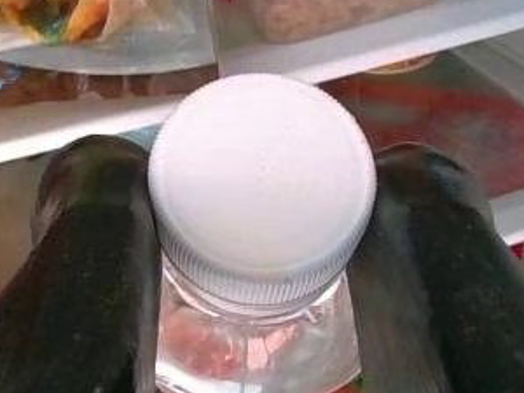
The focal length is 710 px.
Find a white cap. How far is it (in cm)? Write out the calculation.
Position in the image: (261, 163)
Edges: (262, 75), (262, 311)
Span in pixels = 311 − 75 = 236 px
Real span ≈ 3.1 cm
Distance from the camera = focal length × real span / span in pixels = 710 × 3.1 / 236 = 9.3 cm
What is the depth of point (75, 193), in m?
0.08
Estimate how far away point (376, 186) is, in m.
0.09
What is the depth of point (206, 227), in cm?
8.6
